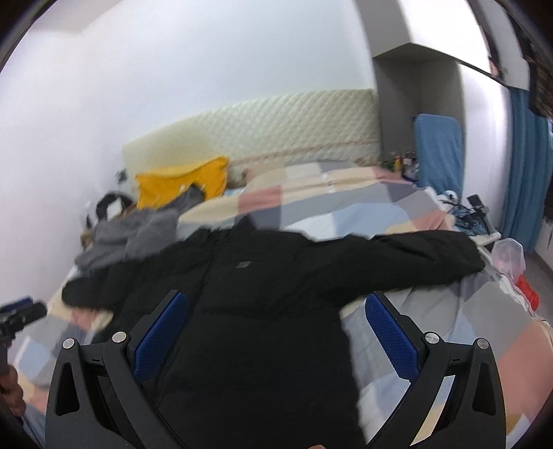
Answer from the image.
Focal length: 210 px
What depth would a depth sensor at the camera report for the spot at (112, 187)? No need to be exact. Write numbers in words.
Answer: one hundred thirty-eight centimetres
Please report the distance between the lens and the spot at (374, 109). No need to be exact. Write numbers in words.
Answer: one hundred five centimetres
Is distance camera to the spot at (377, 160) smaller than 200 centimetres? Return a boolean.
Answer: true
I'd like to know the distance between the spot at (405, 300) and the spot at (377, 160). No need to be exact. Write numbers in words.
Answer: one hundred twelve centimetres
Estimate how far the spot at (374, 109) lies from the spot at (152, 282) in the physical scene. No need to be exact. Write numbers in words.
Answer: one hundred forty-one centimetres
What distance is the spot at (405, 300) from the camera at? No need to be exact. Write numbers in words.
Answer: thirty-four centimetres
depth from camera for the spot at (152, 282)
No need to be exact. Write numbers in words.
Answer: fifty centimetres
